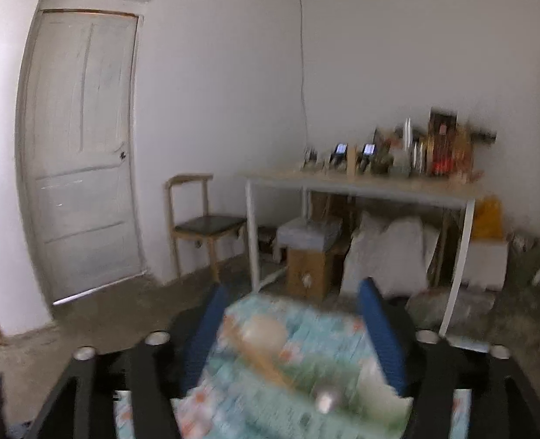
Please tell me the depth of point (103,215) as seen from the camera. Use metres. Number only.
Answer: 1.576
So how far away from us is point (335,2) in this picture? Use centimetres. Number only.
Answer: 204.9
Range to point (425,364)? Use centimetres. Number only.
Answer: 6.0
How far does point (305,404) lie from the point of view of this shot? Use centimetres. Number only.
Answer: 20.2
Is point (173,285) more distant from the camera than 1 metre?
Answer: yes
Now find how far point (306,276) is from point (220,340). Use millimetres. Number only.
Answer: 1093
